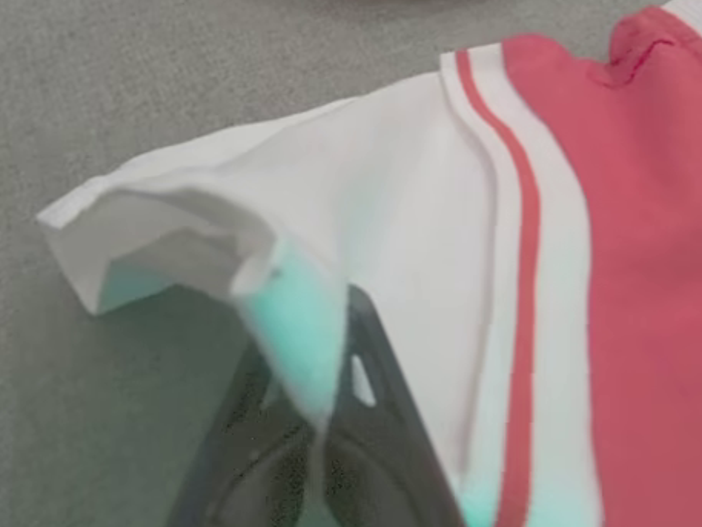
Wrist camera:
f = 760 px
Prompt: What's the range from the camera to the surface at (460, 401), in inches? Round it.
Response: From the lens, the surface at (460, 401) is about 5 inches away.

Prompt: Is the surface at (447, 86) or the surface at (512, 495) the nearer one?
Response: Of the surface at (447, 86) and the surface at (512, 495), nearest the camera position is the surface at (512, 495).

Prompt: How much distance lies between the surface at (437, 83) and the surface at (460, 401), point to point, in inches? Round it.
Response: Measured point to point, the surface at (437, 83) and the surface at (460, 401) are 4 inches apart.

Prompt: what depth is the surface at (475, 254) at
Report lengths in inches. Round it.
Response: From the look of it, the surface at (475, 254) is 6 inches from the camera.

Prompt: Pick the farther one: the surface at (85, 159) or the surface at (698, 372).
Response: Ranking the surface at (85, 159) and the surface at (698, 372) by depth, the farther comes out as the surface at (85, 159).

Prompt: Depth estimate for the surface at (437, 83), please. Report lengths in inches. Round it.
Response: Along the camera's viewing axis, the surface at (437, 83) is 8 inches out.

